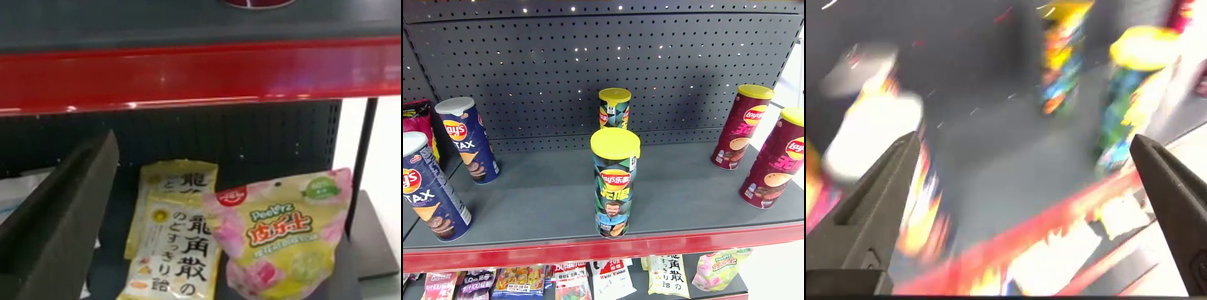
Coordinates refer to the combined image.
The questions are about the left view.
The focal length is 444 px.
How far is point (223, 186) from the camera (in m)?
0.762
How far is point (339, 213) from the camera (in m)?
0.547
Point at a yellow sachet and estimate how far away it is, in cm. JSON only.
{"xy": [175, 241], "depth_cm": 66.4}
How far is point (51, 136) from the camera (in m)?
0.749
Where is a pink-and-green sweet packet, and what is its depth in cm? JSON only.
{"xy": [286, 241], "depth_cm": 55.8}
